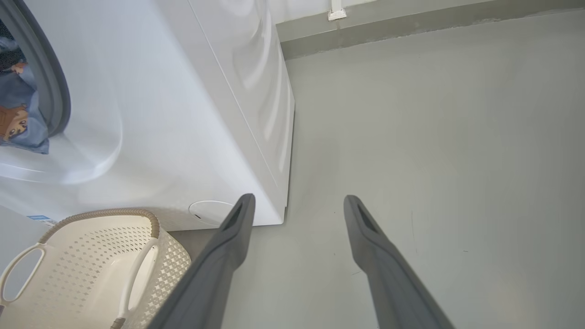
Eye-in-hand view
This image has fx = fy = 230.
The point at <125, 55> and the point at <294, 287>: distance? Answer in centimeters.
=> The straight-line distance between the point at <125, 55> and the point at <294, 287> is 37.1 cm.
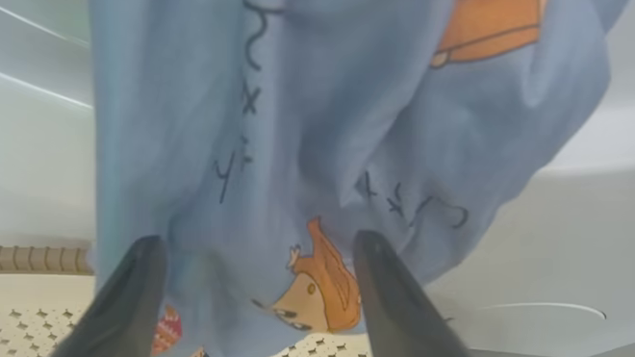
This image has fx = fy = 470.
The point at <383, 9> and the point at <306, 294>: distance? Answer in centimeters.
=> The straight-line distance between the point at <383, 9> and the point at <306, 294> is 8.0 cm.
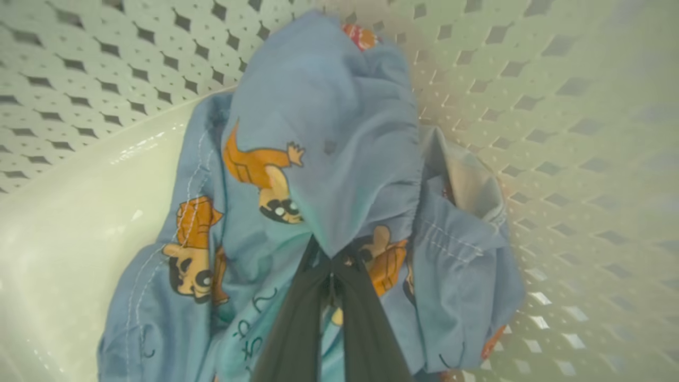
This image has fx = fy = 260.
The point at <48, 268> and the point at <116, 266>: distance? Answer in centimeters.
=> The straight-line distance between the point at <48, 268> and the point at <116, 266> is 3.1 cm.
